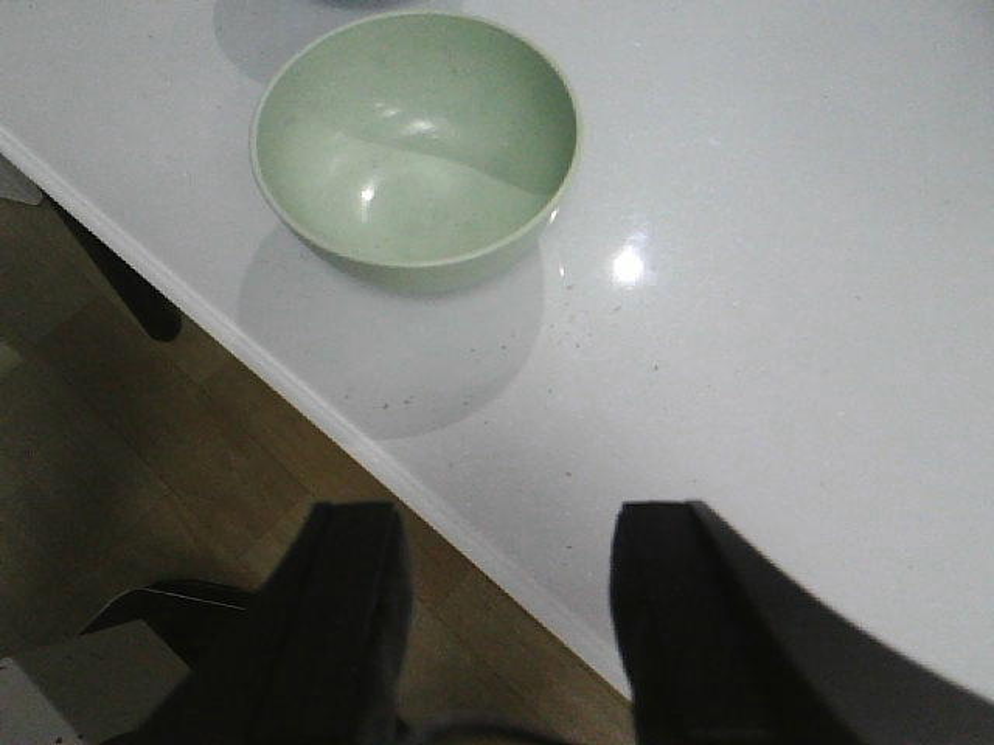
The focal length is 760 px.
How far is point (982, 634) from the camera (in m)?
0.285
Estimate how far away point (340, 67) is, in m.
0.337
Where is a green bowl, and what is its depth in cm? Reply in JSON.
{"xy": [417, 143], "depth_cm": 36.8}
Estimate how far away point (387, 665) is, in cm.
9.2
